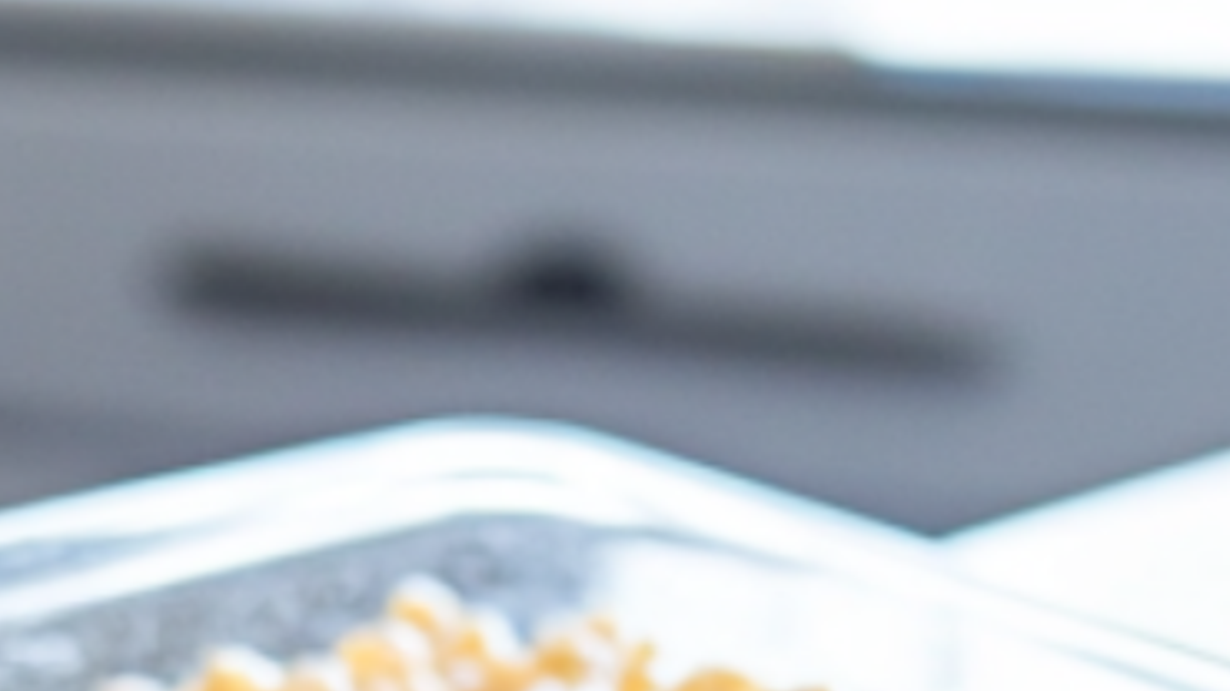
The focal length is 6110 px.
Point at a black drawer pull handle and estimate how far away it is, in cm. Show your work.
Pixel: (573, 313)
Endpoints: (174, 270), (988, 347)
Apparent span = sqrt((988 - 174)^2 + (347 - 270)^2) = 818 px
Real span ≈ 24.0 cm
Distance = focal length * real span / apparent span = 6110 * 24.0 / 818 = 179.3 cm
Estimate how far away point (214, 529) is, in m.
1.345
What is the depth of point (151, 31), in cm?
178.5
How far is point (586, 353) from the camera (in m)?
1.793
